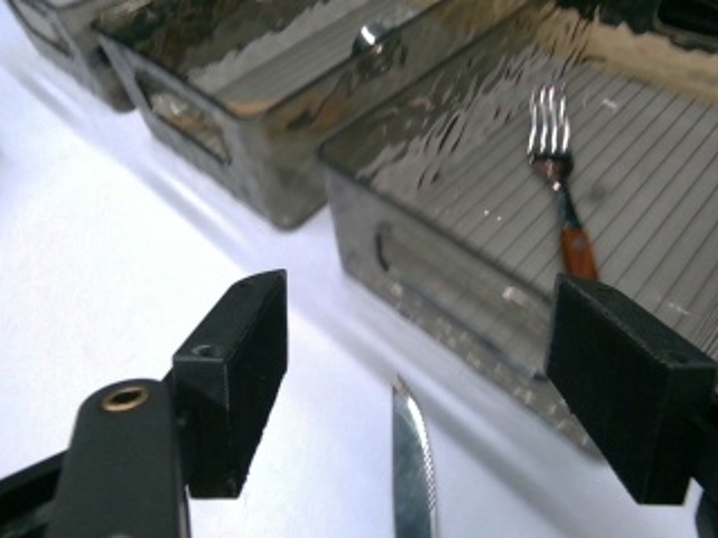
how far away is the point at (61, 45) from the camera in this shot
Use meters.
Roughly 0.354 meters
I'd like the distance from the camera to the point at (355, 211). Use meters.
Roughly 0.196 meters
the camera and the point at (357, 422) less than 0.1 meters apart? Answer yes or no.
No
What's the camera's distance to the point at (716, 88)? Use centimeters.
Roughly 29.6 centimeters
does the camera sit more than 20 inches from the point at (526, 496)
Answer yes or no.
No
